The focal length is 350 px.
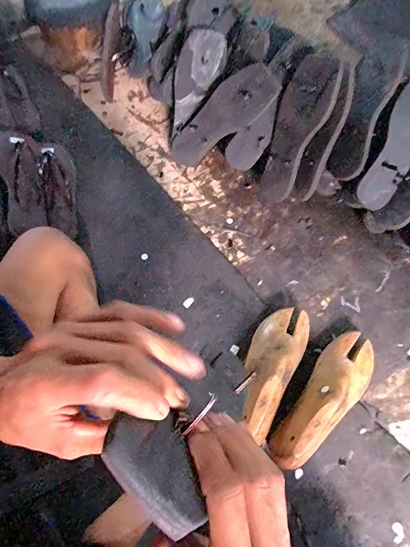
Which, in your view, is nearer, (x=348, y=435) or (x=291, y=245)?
(x=348, y=435)

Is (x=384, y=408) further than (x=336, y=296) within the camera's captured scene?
No

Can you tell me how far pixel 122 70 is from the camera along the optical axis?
790mm

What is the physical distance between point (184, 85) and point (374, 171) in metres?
0.38

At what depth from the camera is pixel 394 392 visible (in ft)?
1.81

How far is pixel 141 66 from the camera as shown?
794 mm

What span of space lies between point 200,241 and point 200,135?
20.9 cm

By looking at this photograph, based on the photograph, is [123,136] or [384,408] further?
[123,136]

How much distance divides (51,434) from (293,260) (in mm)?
516

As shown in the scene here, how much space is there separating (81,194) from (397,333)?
62.6 centimetres

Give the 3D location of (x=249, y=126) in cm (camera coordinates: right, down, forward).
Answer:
(8.2, -26.9, 64.0)

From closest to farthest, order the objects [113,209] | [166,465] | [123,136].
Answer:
[166,465]
[113,209]
[123,136]

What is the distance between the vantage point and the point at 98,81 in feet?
2.59

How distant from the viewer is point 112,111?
0.78 m

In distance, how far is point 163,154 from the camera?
0.74 m

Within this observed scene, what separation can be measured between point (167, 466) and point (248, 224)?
1.764 feet

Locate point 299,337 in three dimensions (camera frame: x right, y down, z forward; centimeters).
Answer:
(15.2, 10.2, 55.6)

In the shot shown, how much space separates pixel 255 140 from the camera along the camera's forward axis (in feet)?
2.12

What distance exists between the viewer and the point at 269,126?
2.058ft

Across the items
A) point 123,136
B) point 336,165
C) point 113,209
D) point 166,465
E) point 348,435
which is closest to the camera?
point 166,465

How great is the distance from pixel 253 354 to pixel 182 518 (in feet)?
1.24

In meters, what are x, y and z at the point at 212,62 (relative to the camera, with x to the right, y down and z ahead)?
(0.015, -0.397, 0.655)

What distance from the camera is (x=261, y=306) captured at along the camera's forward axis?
23.94 inches
